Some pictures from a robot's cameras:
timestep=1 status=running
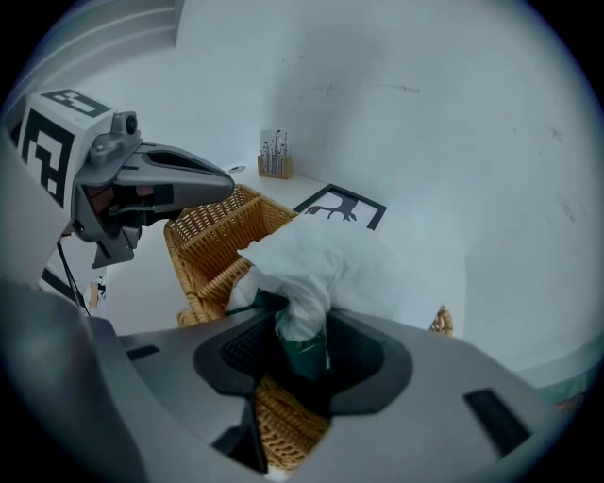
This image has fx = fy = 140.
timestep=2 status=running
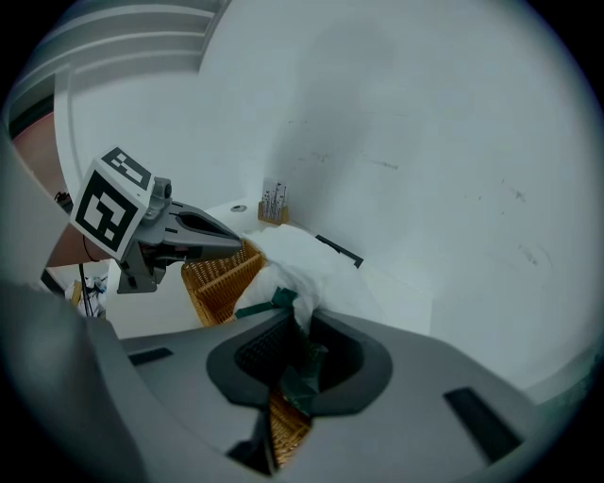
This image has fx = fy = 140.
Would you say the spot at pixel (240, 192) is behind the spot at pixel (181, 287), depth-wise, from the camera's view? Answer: yep
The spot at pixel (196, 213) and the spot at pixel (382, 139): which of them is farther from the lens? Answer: the spot at pixel (382, 139)
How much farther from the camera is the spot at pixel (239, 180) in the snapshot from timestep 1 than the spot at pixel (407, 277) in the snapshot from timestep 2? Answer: 10.7 centimetres
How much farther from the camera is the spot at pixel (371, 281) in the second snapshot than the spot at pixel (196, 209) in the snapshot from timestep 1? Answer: 14.2 centimetres
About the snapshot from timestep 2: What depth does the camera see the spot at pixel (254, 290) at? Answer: 12.7 centimetres
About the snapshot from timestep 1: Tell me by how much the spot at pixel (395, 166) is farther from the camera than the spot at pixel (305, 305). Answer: 13.8 centimetres
